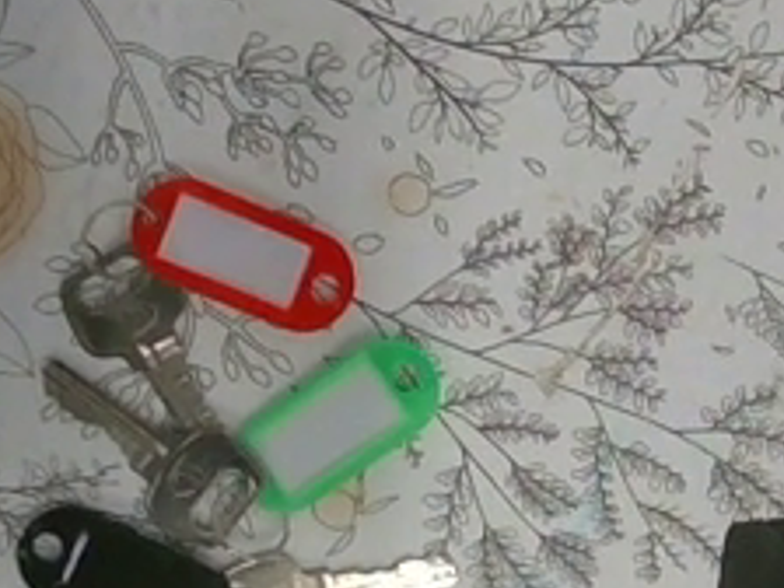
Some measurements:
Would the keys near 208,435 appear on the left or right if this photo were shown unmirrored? left
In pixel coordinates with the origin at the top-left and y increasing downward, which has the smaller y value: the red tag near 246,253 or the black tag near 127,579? the red tag
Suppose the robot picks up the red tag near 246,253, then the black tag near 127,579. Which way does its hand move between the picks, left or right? left
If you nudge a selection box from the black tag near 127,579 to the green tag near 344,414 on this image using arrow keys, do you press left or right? right
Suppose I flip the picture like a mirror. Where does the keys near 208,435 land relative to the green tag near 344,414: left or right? right
